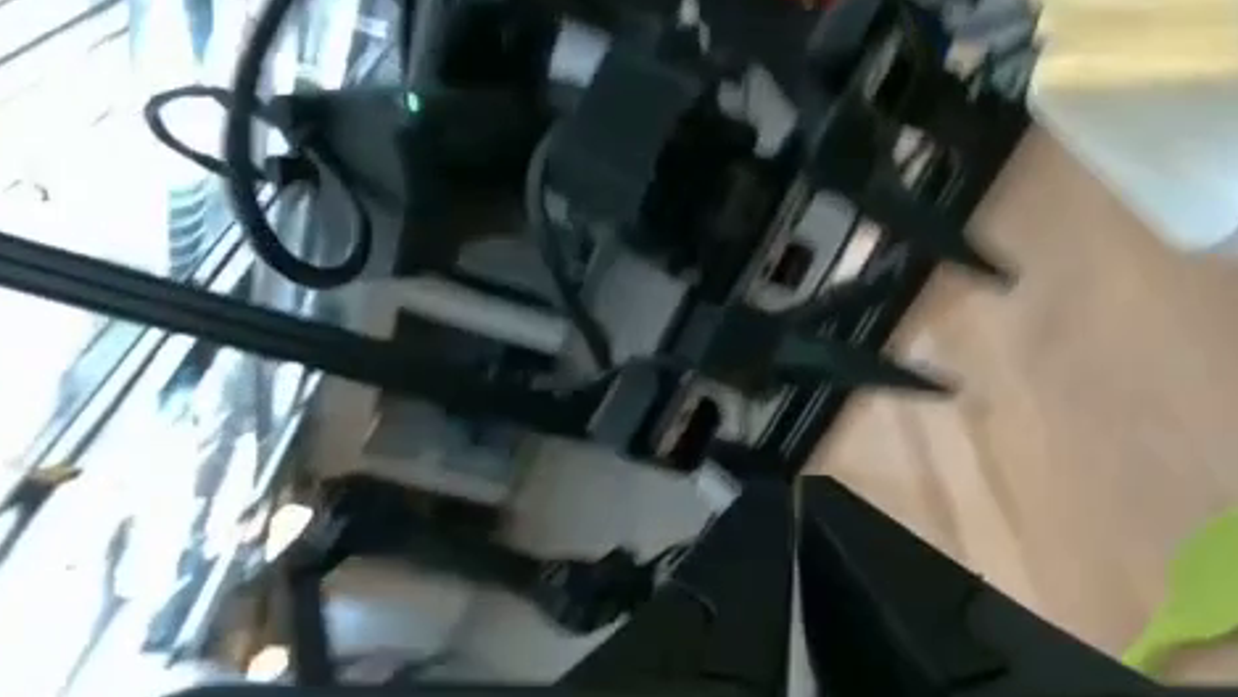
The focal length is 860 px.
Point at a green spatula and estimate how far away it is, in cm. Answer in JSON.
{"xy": [1231, 561], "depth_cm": 34.3}
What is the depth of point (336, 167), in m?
0.297
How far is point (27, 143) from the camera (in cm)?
333.6
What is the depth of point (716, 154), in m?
0.289
